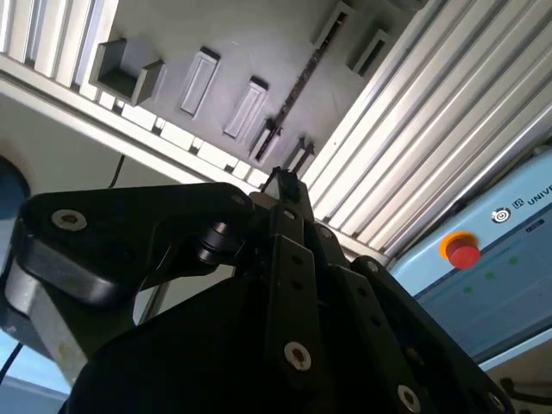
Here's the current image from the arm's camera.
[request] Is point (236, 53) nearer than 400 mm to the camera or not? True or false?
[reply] True.
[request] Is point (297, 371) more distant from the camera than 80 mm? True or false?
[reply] False.
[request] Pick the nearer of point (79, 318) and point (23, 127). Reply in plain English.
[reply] Of point (79, 318) and point (23, 127), the one in front from the camera's view is point (79, 318).
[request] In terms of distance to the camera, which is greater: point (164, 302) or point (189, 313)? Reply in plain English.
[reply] Between point (164, 302) and point (189, 313), the object deeper in the scene is point (164, 302).
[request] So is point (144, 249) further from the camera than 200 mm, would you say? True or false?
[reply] False.
